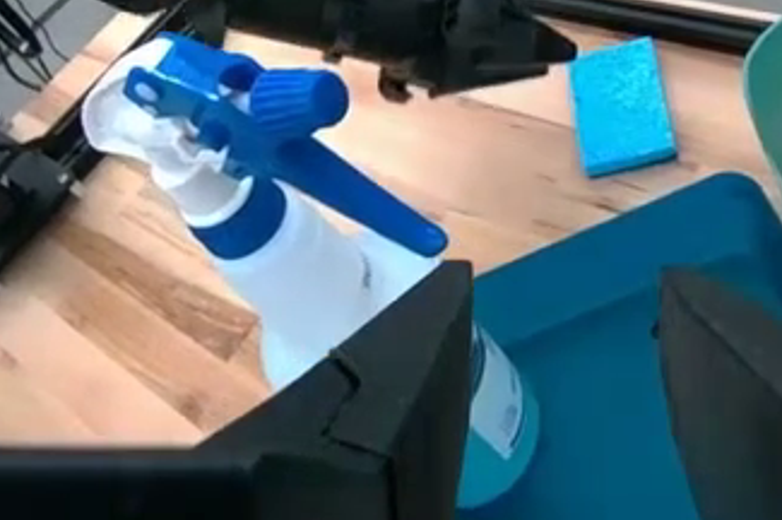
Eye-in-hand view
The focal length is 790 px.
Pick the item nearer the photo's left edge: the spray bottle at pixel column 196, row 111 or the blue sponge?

the spray bottle

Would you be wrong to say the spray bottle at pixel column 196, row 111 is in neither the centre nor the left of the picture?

yes

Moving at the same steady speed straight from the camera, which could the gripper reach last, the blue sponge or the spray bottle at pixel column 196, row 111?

the blue sponge

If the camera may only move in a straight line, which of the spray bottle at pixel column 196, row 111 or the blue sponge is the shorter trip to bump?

the spray bottle

